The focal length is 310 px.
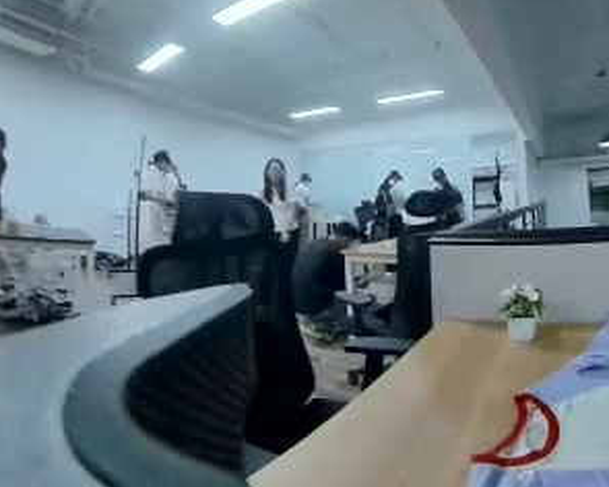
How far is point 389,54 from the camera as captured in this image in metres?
4.28

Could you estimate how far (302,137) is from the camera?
6831 millimetres

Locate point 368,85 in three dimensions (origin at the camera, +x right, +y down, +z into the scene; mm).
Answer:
(1056, -2997, 5500)

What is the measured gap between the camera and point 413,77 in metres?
4.86

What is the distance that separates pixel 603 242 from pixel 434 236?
1.719ft

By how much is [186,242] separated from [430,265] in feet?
2.32

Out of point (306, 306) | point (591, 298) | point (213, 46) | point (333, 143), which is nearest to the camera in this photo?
point (591, 298)

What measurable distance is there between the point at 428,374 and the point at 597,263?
0.54 meters

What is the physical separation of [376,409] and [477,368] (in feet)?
0.80

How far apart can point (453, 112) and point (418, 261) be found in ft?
15.76

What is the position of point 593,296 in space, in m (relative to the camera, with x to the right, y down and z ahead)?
(0.740, 0.215, 0.637)

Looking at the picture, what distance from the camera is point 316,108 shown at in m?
6.26

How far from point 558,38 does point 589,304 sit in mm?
4284

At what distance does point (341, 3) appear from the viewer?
10.544 ft

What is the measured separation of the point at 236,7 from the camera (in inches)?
99.27

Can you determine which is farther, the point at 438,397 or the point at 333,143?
the point at 333,143

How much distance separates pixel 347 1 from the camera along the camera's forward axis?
3.14 metres

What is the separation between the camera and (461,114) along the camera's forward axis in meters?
4.74

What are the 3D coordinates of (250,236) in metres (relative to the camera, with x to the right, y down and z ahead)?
(-0.170, -0.020, 1.087)

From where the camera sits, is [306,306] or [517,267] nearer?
[517,267]

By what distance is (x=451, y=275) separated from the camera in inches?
36.52

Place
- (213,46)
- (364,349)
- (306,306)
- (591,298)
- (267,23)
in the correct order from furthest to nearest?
1. (213,46)
2. (267,23)
3. (306,306)
4. (364,349)
5. (591,298)

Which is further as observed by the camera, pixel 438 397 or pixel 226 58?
pixel 226 58
